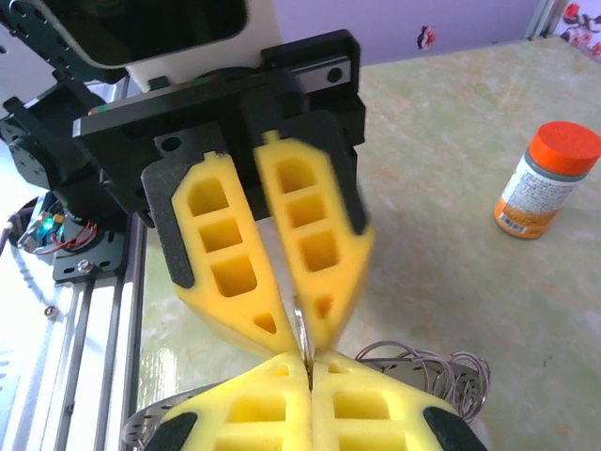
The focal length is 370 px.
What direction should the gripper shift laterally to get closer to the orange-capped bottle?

right

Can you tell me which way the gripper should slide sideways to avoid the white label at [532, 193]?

left

